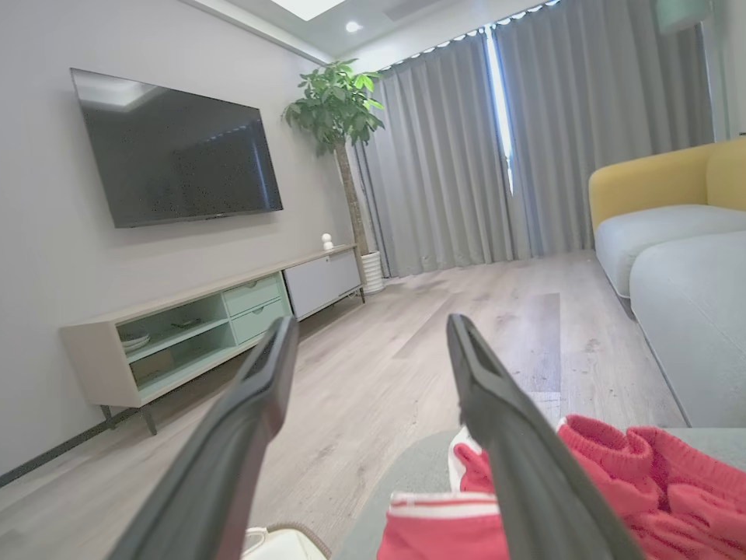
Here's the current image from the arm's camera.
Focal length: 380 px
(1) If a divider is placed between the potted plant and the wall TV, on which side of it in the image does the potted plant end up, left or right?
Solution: right
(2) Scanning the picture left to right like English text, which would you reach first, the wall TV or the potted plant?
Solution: the wall TV
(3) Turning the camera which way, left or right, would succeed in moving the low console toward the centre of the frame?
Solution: left
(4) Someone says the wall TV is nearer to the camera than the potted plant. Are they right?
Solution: yes
